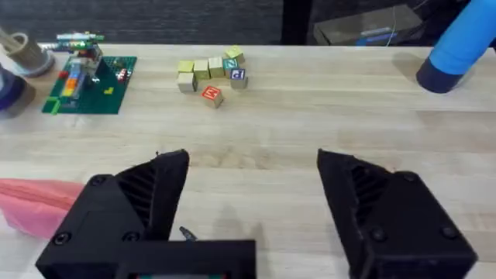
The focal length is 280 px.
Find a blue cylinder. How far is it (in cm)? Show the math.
Position in the image: (457, 46)
Edge pixels: (444, 31), (477, 59)
Apparent size = sqrt((477 - 444)^2 + (59 - 31)^2) = 43 px
True size: about 7.4 cm
Distance from the camera = focal length * true size / apparent size = 280 * 7.4 / 43 = 48.2 cm
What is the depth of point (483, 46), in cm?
47.8
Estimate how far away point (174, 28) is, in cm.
203.5
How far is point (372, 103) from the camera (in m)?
0.570
